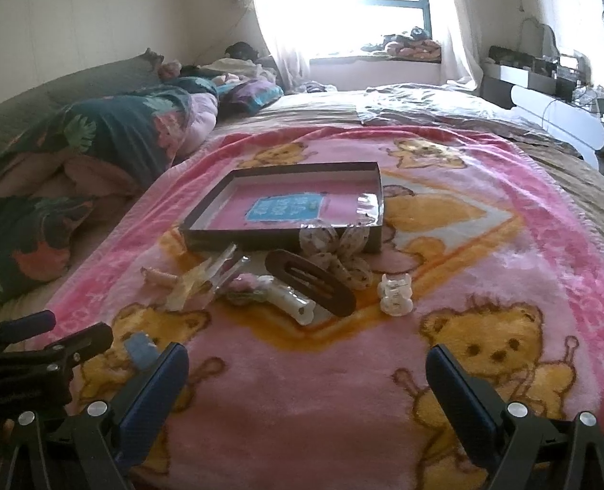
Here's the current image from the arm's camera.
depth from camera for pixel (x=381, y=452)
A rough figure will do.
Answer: 18 centimeters.
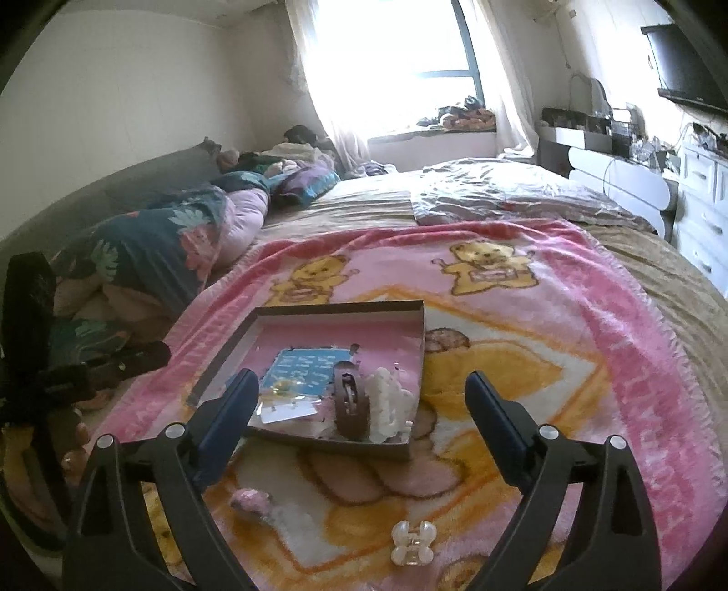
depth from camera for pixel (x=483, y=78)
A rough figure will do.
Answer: 212 centimeters.
